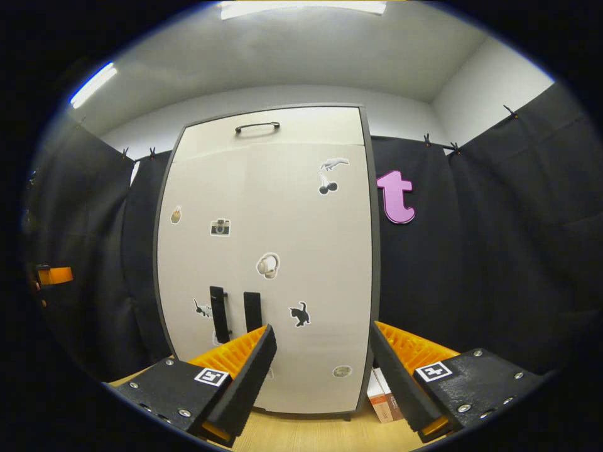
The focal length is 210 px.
Is distance camera to the point at 485,234 smaller than 170 cm? Return a boolean.
=> true
The cabinet at 273,250 — depth? Round it.
=> Approximately 37 cm.
Give me the depth of the point at 168,197. Round it.
=> Looks like 45 cm.
